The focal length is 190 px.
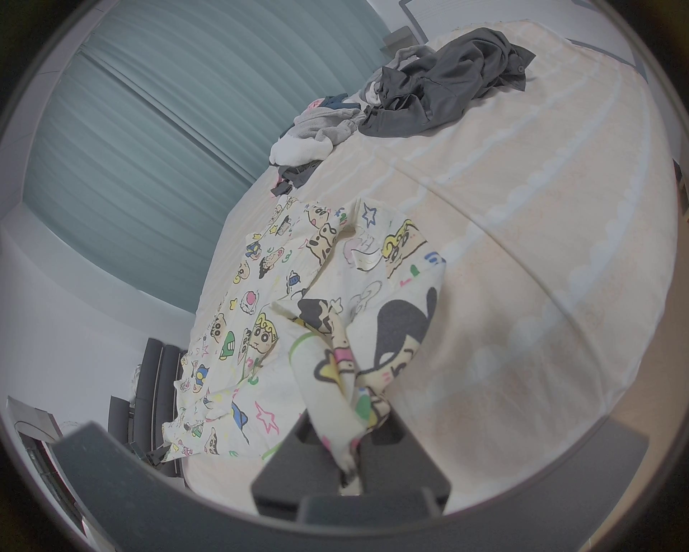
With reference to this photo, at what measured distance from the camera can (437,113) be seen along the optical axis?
7.33 inches

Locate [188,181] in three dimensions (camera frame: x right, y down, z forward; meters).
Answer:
(-1.195, -0.726, 1.073)

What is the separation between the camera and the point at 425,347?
11.0 cm

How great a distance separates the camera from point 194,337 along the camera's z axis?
45.6 cm

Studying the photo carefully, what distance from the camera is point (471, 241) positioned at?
0.122 m

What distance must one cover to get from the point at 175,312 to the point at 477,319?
2443mm

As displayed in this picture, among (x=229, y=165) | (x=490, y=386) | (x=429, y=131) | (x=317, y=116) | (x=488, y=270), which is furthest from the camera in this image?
(x=229, y=165)

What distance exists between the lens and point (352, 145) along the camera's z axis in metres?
0.355

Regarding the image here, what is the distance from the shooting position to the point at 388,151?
248mm

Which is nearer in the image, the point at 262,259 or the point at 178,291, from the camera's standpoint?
the point at 262,259

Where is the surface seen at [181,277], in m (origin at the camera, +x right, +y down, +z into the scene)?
(-1.639, 0.014, 1.502)

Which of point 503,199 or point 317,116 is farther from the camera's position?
point 317,116

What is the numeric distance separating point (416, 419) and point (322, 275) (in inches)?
5.98

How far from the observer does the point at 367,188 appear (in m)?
0.238

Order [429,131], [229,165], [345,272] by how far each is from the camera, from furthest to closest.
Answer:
[229,165]
[429,131]
[345,272]

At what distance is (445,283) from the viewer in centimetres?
12.2

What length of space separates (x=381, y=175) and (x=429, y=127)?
0.348 feet

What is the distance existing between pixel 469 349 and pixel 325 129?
1.654 feet

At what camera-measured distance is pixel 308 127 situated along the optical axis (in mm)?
378

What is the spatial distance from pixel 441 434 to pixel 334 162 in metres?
0.448

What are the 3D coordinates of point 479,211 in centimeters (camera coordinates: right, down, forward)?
(11.0, -5.2, 12.6)

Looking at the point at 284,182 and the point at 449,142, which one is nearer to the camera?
the point at 449,142

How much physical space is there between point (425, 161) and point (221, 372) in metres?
0.419
